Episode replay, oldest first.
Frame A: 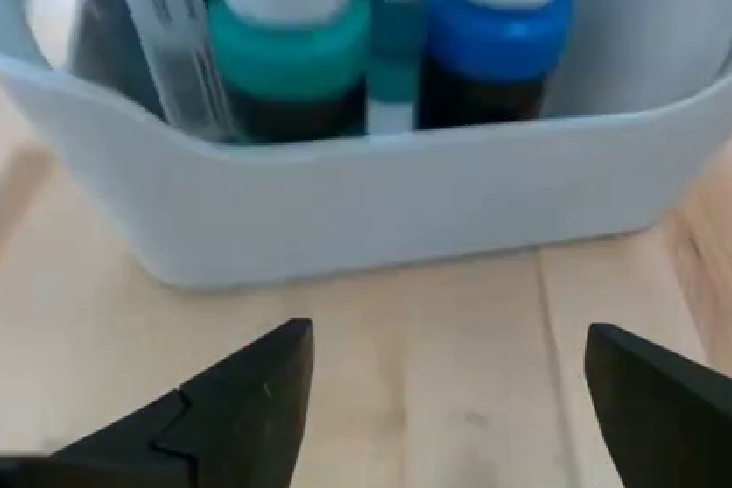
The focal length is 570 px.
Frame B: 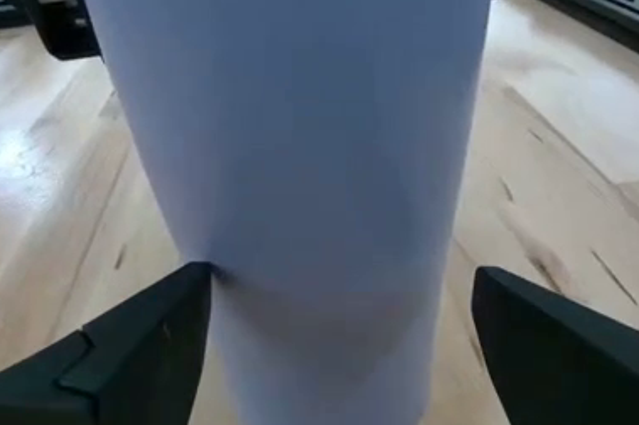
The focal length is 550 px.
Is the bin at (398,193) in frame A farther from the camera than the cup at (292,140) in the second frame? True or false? True
